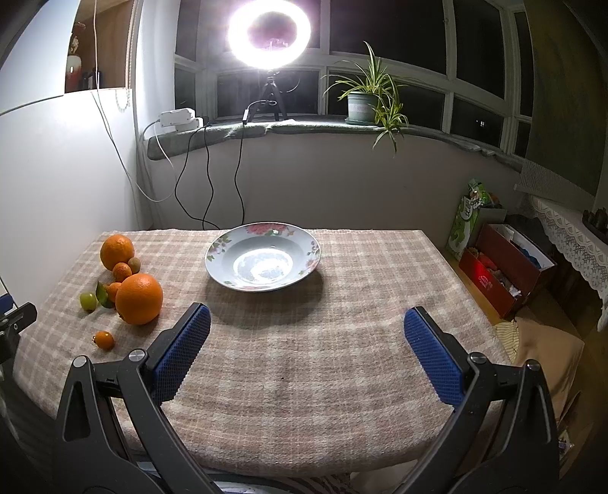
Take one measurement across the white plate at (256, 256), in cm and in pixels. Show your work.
Real size ~ 17.5 cm
Edge pixels: (206, 257), (320, 257)
Size in the image = 320 - 206 = 114 px
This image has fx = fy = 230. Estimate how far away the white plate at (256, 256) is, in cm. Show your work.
Distance from the camera = focal length * real size / size in the image = 230 * 17.5 / 114 = 35.3 cm
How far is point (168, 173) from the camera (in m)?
0.657
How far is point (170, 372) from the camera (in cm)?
6.5
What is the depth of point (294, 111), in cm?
130.2
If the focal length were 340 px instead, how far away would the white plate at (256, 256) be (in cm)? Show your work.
Distance from the camera = focal length * real size / size in the image = 340 * 17.5 / 114 = 52.2 cm
